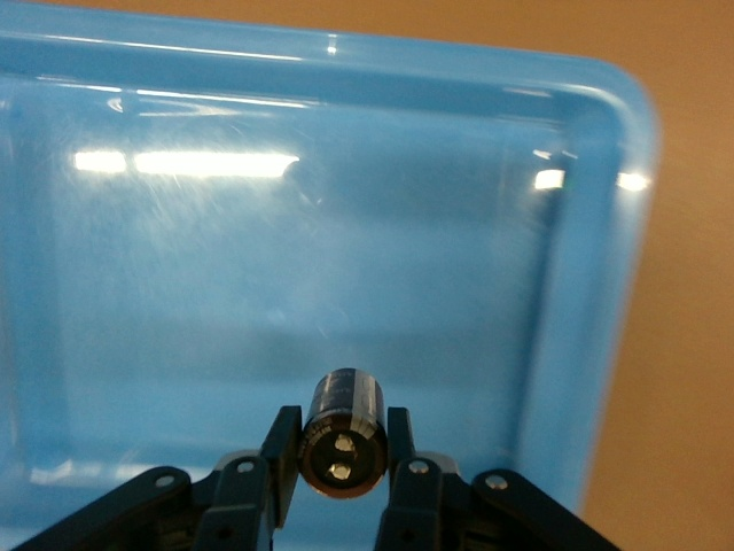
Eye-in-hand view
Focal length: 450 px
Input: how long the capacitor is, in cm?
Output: 4.7
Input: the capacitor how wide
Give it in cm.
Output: 2.6
